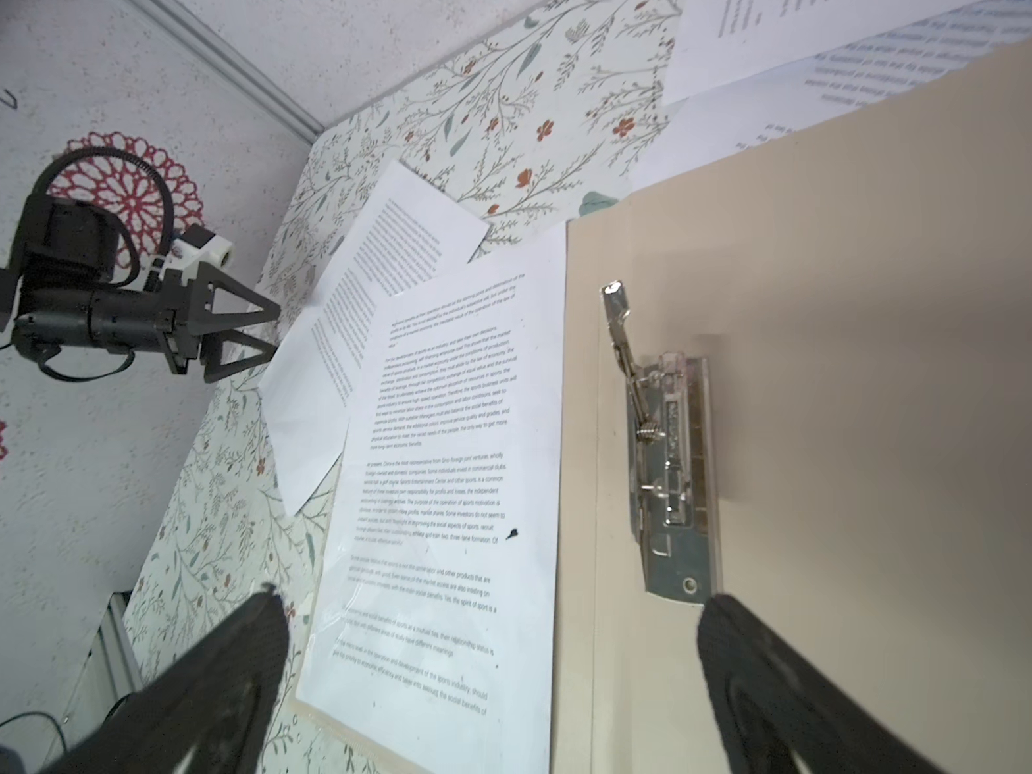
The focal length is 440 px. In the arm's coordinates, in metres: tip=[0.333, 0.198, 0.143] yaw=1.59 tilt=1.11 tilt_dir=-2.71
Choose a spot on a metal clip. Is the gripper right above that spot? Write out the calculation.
Metal clip: pixel (667, 388)
Where the gripper would land: (684, 620)
Offset right in the picture ≈ 0.015 m, after correcting for the viewing angle (in raw pixels, the point is left of the landing spot)
Offset up in the picture ≈ 0.090 m
Picture right, in the arm's axes = (cos(yaw), sin(yaw)) = (cos(1.59), sin(1.59)) = (-0.019, 1.000)
Picture up, in the arm's axes = (-sin(yaw), cos(yaw)) = (-1.000, -0.019)
Move = offset right · picture right + offset up · picture up = 0.015 · (-0.019, 1.000) + 0.090 · (-1.000, -0.019) = (-0.090, 0.013) m
Target = tip + move = (0.333, 0.198) + (-0.090, 0.013) = (0.243, 0.211) m
Distance to move = √((-0.090)² + 0.013²) = 0.091 m
Lined up (within 0.02 m)? 0.091 ≥ 0.02, so no
